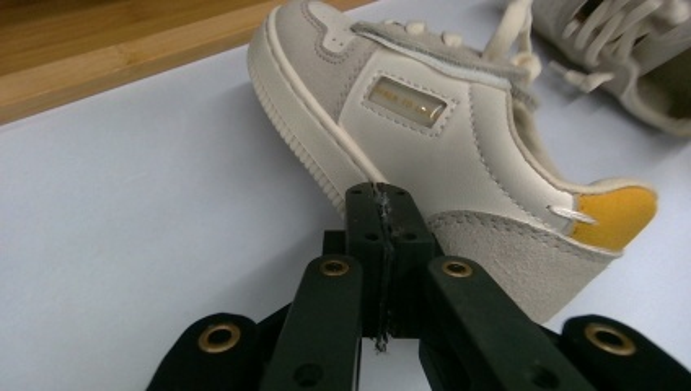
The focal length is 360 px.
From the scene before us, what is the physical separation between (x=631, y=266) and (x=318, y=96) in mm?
166

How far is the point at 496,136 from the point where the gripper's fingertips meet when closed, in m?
0.05

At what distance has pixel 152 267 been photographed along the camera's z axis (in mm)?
140

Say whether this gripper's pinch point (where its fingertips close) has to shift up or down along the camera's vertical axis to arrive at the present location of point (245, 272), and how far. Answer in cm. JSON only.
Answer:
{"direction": "down", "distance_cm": 2.4}

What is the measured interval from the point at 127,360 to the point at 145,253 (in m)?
0.04

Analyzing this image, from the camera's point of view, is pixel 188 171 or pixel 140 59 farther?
pixel 140 59

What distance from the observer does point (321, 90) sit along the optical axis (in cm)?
13.7

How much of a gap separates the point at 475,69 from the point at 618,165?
0.439 feet

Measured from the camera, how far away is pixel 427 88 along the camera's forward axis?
0.13 meters

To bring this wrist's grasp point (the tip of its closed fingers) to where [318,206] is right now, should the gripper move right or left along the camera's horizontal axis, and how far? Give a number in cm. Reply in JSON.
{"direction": "left", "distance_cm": 2.2}

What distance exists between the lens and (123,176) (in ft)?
0.52

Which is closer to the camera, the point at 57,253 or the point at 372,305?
the point at 372,305

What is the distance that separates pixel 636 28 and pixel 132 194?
0.27 meters

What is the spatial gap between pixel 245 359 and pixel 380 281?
36 mm

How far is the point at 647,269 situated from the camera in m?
0.17

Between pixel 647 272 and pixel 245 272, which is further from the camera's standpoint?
pixel 647 272

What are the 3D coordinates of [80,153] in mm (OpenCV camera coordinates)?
(-123, -19, 163)

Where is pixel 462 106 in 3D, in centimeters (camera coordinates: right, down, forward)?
(4.1, -3.1, 12.3)

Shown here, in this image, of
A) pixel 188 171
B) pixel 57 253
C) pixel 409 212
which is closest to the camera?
pixel 409 212

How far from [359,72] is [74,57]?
0.514 ft

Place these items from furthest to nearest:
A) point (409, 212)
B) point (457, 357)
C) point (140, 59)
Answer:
point (140, 59) → point (409, 212) → point (457, 357)

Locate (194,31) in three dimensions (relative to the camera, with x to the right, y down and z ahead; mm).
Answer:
(-88, -96, 205)

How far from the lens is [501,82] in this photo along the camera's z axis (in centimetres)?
12.5

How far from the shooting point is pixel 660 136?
0.718 feet

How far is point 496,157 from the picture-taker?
111mm

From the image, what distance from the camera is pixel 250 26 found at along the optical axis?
21.4 centimetres

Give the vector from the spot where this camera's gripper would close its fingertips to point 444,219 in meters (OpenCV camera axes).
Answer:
(0.022, 0.000, 0.001)
